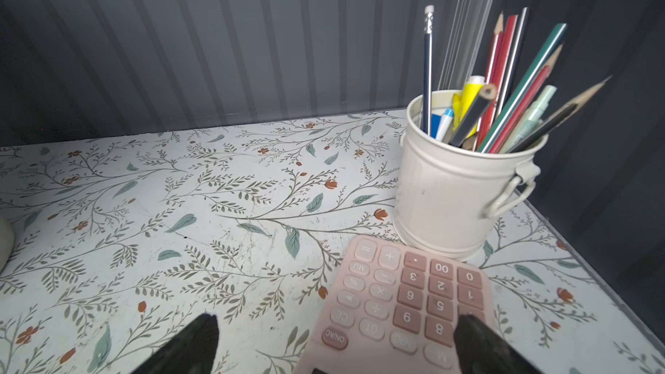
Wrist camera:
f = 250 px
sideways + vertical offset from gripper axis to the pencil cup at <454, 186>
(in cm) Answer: 8.4 cm to the right, 1.1 cm up
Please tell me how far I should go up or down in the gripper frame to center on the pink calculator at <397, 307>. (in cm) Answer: 6.7 cm down
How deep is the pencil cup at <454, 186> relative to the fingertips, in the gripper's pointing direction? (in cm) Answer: 9.1 cm
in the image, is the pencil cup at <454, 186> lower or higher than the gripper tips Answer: higher
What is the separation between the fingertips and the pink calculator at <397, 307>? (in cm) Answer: 10.2 cm
